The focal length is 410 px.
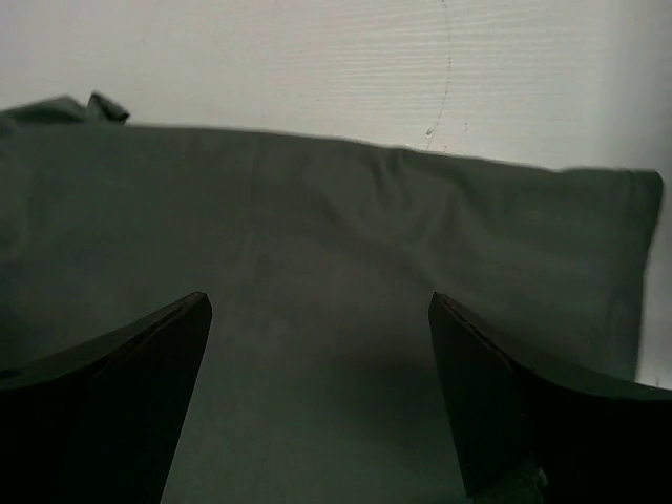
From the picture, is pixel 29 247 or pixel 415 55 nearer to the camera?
pixel 415 55

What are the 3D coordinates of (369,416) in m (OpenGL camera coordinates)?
(0.021, -0.100, -0.260)

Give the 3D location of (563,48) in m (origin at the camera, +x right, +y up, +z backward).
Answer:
(0.136, 0.125, -0.243)

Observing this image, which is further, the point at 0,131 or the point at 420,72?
the point at 0,131

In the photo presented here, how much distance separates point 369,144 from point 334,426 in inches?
7.36

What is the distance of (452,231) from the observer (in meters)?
0.254

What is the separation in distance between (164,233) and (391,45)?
0.702 feet

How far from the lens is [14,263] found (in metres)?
0.344

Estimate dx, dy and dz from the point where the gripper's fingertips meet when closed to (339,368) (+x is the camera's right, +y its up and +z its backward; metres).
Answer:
(0.008, -0.055, -0.119)

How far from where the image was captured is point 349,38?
0.920 ft

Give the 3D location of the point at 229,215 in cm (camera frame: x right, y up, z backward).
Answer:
(-7.9, 3.1, -30.2)

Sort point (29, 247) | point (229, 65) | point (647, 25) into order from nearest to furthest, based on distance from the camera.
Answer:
point (647, 25)
point (229, 65)
point (29, 247)

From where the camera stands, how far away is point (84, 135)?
0.344m

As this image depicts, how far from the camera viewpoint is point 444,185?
25.8 cm

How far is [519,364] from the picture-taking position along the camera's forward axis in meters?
0.084

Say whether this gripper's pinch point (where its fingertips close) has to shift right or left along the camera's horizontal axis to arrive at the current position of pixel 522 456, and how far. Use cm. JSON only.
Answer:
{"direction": "right", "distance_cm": 4.2}

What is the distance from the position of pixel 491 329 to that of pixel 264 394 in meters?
0.206

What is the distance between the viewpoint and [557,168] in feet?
0.799

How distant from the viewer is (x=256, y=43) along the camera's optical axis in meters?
0.300

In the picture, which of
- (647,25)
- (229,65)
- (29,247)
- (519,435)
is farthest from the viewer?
(29,247)

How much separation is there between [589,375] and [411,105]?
0.739ft

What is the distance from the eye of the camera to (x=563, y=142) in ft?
0.797

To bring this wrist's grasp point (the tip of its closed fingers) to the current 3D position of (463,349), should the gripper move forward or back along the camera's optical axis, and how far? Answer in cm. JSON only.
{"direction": "back", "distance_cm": 3.6}

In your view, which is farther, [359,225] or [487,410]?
[359,225]

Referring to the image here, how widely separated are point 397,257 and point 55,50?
0.349 meters

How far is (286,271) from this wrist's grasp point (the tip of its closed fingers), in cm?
13.9

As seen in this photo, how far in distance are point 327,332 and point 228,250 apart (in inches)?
3.71
